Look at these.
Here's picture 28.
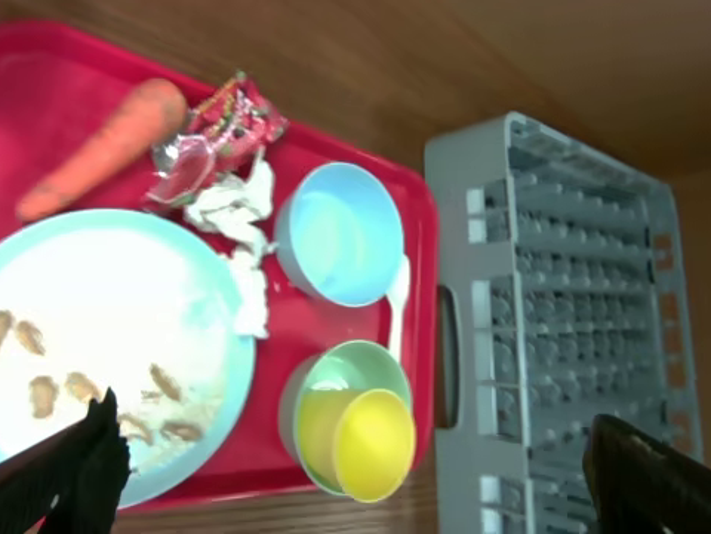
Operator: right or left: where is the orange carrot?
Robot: left
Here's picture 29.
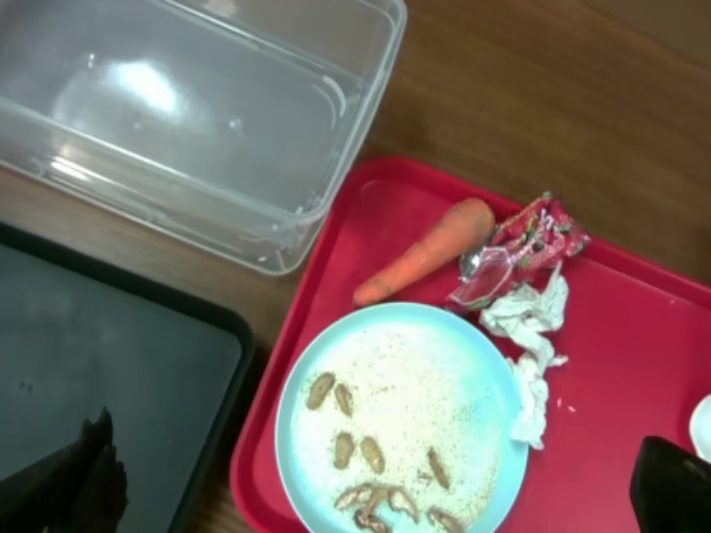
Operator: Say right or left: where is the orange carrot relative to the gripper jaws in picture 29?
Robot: right
